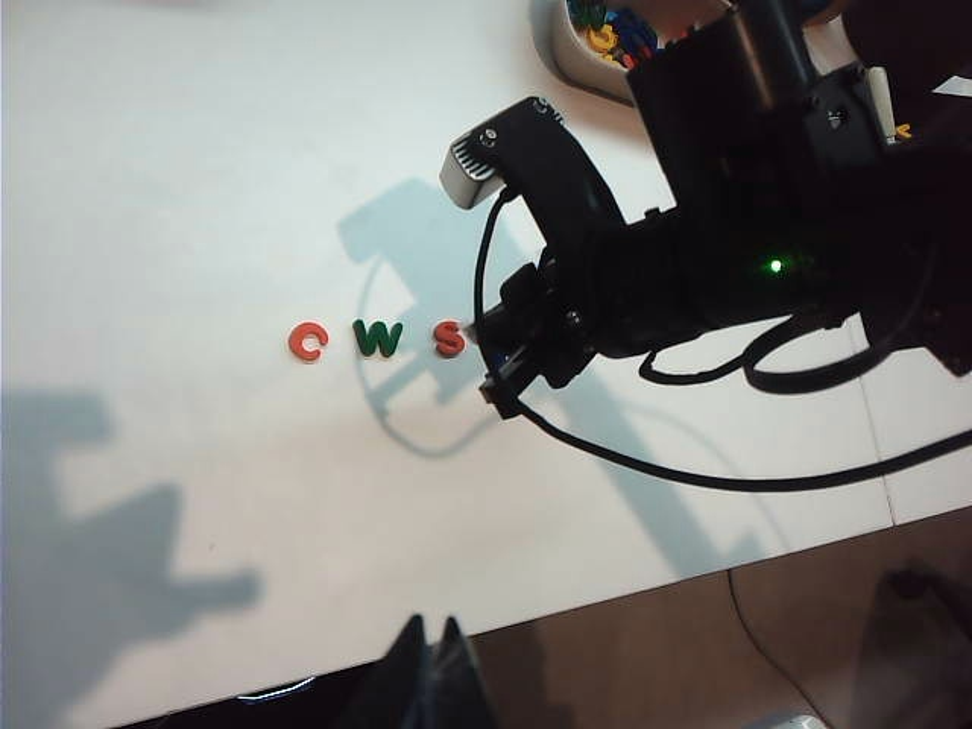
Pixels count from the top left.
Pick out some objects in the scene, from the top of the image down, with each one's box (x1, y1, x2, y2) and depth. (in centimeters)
1. white plastic container: [551, 0, 633, 103], 54.4 cm
2. green letter w: [352, 319, 404, 357], 45.8 cm
3. red letter c: [289, 322, 330, 363], 44.0 cm

